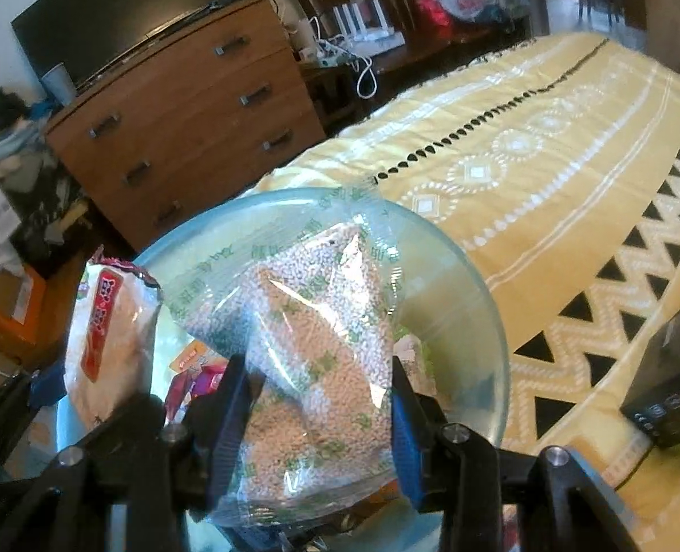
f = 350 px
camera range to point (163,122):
856mm
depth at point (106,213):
899mm
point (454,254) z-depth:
238mm
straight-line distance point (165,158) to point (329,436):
1054mm
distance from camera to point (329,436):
95mm
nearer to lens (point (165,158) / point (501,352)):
point (501,352)
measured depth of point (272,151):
1116mm
